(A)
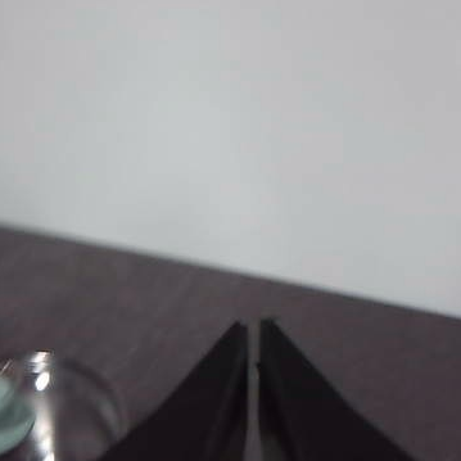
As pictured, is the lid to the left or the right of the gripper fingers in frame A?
left
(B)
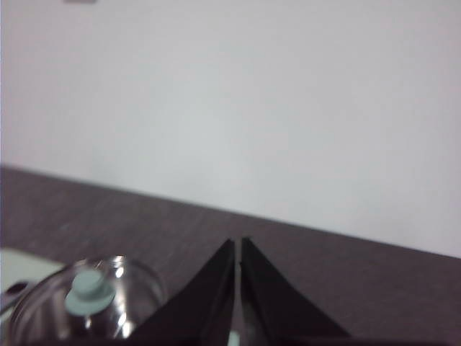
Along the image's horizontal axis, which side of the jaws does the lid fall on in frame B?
left
